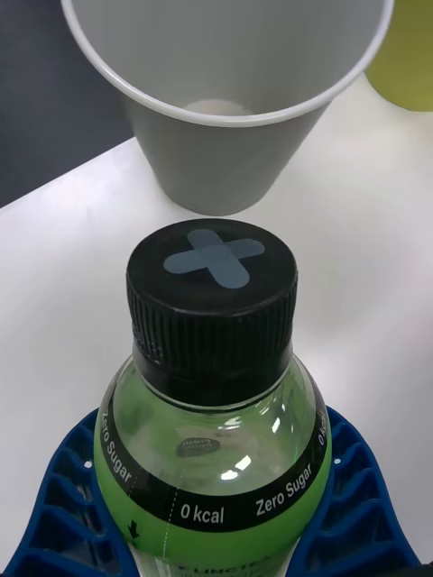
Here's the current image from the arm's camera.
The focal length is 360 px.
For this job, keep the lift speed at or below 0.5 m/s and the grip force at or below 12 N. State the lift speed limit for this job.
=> The lift speed limit is 0.5 m/s.
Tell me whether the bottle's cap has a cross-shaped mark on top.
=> Yes, there is a gray cross-shaped mark on top of the cap.
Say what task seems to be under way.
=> Gripping or moving a bottle near a container.
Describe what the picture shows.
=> A green bottle with a black cap sits between blue ribbed gripper fingers on a white surface, with a gray container in front of it and part of a yellow-green object at the upper right.
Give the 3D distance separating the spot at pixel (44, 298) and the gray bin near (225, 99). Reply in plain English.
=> It's about 32.7 cm.
